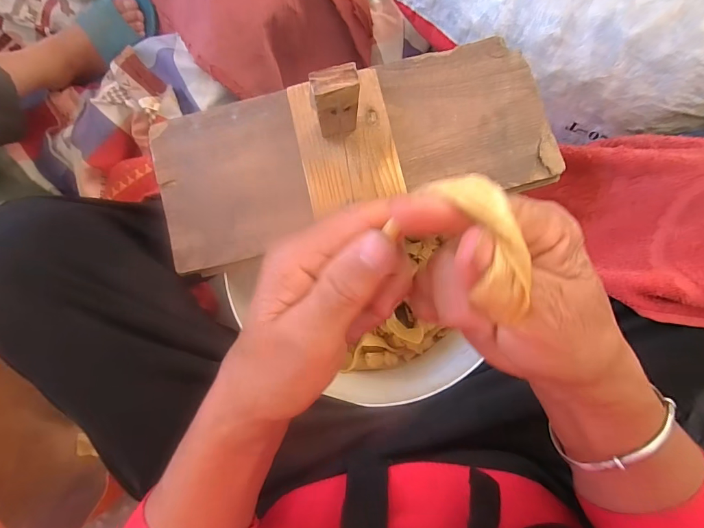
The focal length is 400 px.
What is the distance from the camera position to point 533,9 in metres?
0.50

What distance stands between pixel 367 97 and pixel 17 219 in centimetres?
29.3

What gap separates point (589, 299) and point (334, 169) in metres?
0.26

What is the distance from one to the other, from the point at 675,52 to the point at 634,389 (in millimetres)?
457

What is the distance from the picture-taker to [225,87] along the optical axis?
591 mm

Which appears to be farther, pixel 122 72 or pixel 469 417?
pixel 122 72

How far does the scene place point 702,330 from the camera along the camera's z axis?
0.32 m

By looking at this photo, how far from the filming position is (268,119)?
1.311 feet

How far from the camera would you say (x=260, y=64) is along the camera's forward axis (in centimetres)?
60.3

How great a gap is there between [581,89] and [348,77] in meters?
0.40

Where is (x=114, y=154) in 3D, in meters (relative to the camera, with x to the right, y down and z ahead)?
(-0.366, -0.168, 0.612)

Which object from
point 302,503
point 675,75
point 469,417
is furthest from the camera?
point 675,75

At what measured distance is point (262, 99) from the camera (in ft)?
1.32

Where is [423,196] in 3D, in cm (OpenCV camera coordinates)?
(2.6, -2.4, 14.4)

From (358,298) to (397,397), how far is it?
25.7 cm

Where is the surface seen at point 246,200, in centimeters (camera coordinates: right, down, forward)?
(-10.4, -6.2, 39.1)

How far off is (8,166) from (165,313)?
623mm

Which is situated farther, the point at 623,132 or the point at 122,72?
the point at 122,72

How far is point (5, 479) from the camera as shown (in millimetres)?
441

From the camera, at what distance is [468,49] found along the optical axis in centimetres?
40.5

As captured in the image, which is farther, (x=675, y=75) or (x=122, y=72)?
(x=122, y=72)

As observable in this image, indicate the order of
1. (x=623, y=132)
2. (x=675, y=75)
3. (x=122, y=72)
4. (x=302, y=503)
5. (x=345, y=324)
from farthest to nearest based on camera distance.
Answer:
(x=122, y=72), (x=623, y=132), (x=675, y=75), (x=302, y=503), (x=345, y=324)

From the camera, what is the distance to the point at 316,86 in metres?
0.27
